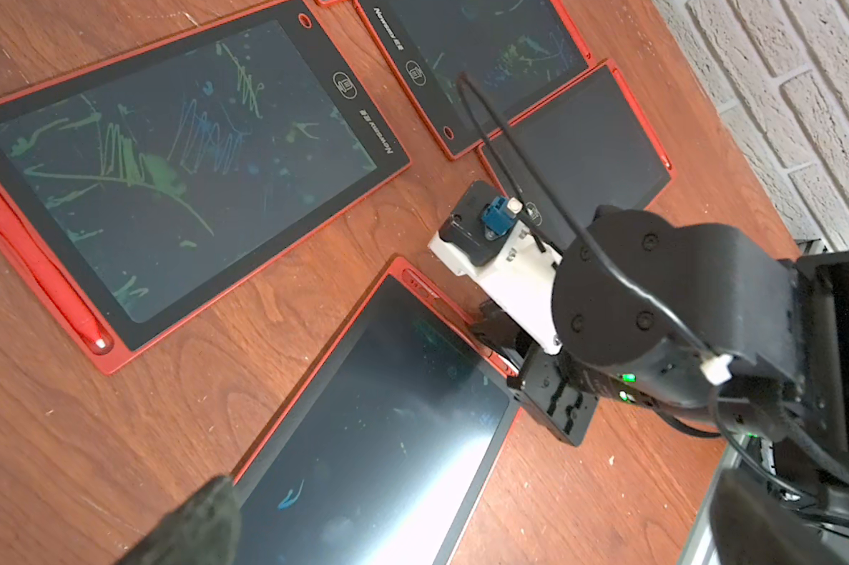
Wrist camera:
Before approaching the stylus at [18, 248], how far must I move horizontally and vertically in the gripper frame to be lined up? Left: 23.1 centimeters, down: 3.5 centimeters
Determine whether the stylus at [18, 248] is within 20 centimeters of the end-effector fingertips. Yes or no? No
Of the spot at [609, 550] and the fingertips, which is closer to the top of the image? The fingertips
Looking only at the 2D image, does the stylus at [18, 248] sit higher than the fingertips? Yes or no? Yes
